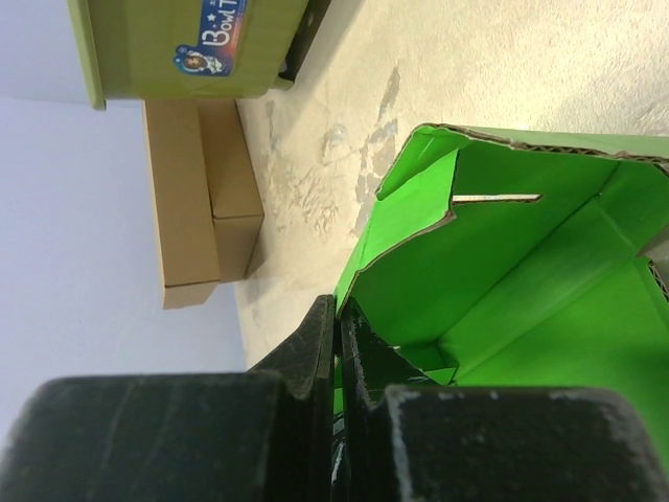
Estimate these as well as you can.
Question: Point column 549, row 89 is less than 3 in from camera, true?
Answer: No

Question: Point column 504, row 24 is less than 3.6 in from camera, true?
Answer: No

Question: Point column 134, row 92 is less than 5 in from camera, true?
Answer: No

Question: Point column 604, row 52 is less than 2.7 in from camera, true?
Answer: No

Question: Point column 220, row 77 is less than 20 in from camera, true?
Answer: Yes

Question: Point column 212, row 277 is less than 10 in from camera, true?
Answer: No

